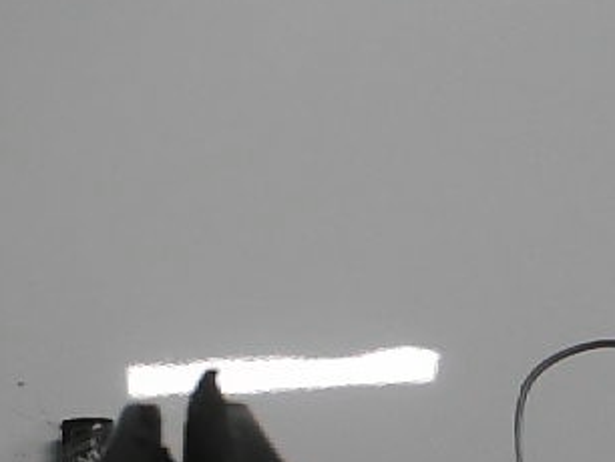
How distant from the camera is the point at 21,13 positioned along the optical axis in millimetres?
404

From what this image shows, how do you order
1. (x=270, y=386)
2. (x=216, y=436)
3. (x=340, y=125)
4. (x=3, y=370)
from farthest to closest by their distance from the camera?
1. (x=340, y=125)
2. (x=270, y=386)
3. (x=3, y=370)
4. (x=216, y=436)

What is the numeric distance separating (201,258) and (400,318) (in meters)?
0.088

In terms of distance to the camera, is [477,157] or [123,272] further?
[477,157]

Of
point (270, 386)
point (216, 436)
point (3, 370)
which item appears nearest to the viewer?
point (216, 436)

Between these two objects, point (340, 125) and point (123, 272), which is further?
point (340, 125)

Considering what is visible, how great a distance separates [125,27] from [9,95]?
0.058 metres

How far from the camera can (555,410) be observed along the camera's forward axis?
0.431m

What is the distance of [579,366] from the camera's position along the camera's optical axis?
1.437 feet

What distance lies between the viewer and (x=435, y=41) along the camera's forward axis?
45.1 centimetres

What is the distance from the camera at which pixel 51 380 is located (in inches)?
14.93

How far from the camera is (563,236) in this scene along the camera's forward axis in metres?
0.449

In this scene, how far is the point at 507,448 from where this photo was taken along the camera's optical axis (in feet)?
1.386

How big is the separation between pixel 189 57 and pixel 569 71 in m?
0.173

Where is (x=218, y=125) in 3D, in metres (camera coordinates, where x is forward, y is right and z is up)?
(0.418, -0.038, 0.045)

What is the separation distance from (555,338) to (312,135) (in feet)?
0.444

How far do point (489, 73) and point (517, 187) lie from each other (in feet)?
0.174

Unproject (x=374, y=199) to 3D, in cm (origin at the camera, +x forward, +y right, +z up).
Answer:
(43.0, 2.9, 1.3)

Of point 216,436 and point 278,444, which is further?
point 278,444

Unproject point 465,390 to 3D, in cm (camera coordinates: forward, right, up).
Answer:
(42.3, 6.5, -6.7)

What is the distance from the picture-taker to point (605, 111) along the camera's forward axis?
0.466m

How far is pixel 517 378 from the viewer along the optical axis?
0.430 m

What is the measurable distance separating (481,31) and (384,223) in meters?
0.102
